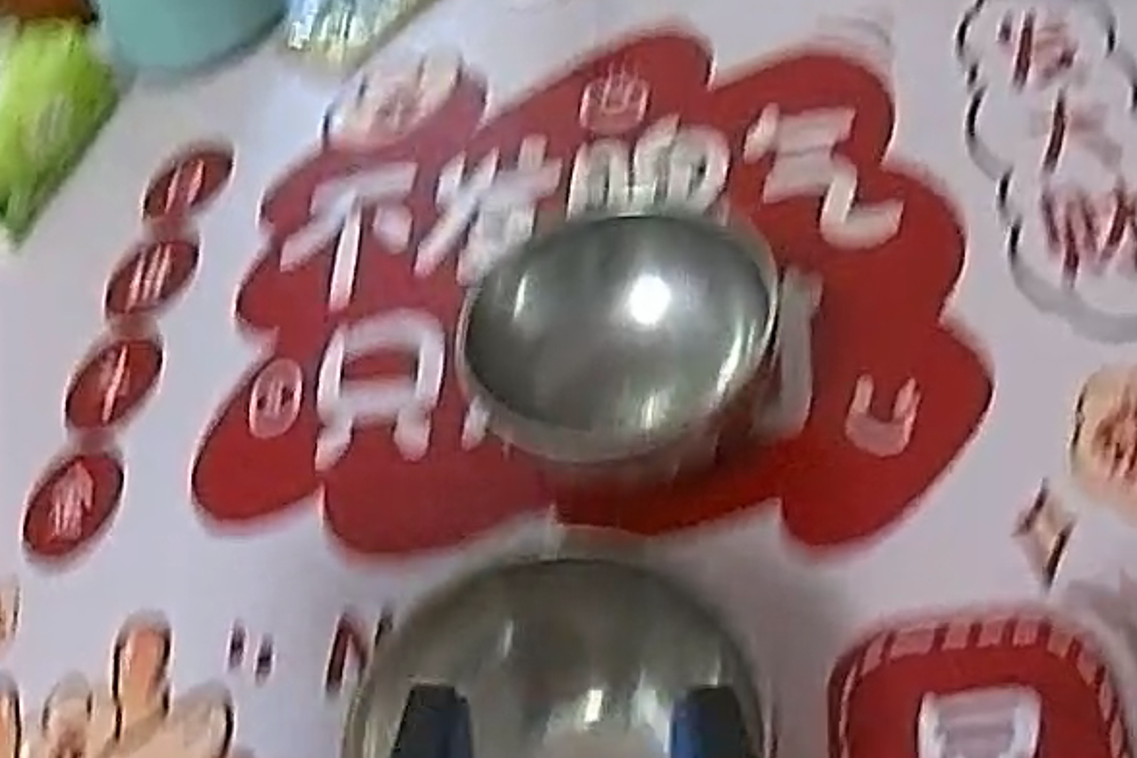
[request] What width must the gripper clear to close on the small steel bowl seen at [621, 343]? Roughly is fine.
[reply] 11 cm.
